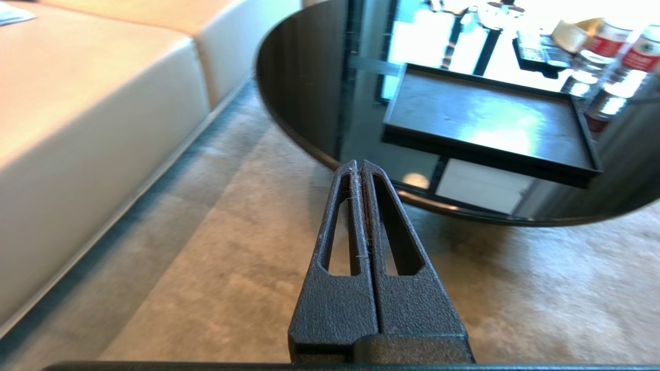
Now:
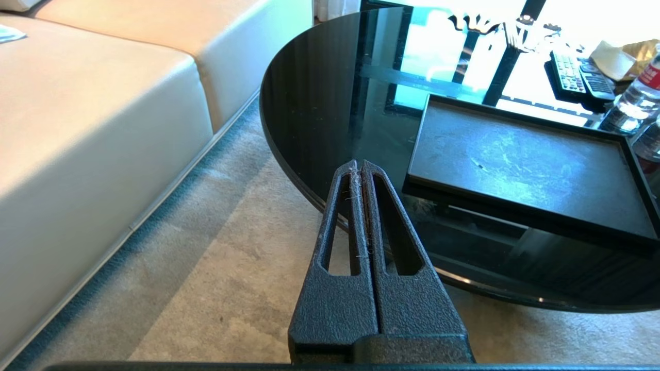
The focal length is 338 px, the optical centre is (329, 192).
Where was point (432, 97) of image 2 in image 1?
[408, 65]
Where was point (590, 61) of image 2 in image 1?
[550, 36]
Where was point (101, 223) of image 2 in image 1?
[111, 184]
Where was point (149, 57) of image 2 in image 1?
[151, 35]
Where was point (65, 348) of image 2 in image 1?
[80, 301]
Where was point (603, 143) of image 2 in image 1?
[554, 101]
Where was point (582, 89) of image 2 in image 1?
[542, 59]
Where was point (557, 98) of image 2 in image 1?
[520, 68]
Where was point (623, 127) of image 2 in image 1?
[575, 91]
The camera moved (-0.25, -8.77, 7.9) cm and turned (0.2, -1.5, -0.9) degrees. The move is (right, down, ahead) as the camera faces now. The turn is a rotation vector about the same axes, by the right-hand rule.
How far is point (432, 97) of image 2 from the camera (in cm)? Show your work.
Same point in image 1: (408, 65)
Lens distortion: small
Corrected for the turn = (408, 65) rotated by (-0.2, 1.5, 0.9) degrees = (419, 67)
Parallax in y = 67 - 97 = -30 px
Pixels from centre = 67 - 192 = -125 px
Depth = (focal length * move down - pixels from centre * move ahead) / parallax = (338 * (-8.77) - (-125) * 7.9) / (-30) = (-2964.26 - (-987.5)) / (-30) = -1976.76 / (-30) = 65.9 cm
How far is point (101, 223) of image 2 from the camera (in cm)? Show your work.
Same point in image 1: (111, 184)
Lens distortion: small
Corrected for the turn = (111, 184) rotated by (-0.2, 1.5, 0.9) degrees = (123, 182)
Parallax in y = 182 - 223 = -41 px
Pixels from centre = 182 - 192 = -10 px
Depth = (focal length * move down - pixels from centre * move ahead) / parallax = (338 * (-8.77) - (-10) * 7.9) / (-41) = (-2964.26 - (-79)) / (-41) = -2885.26 / (-41) = 70.4 cm
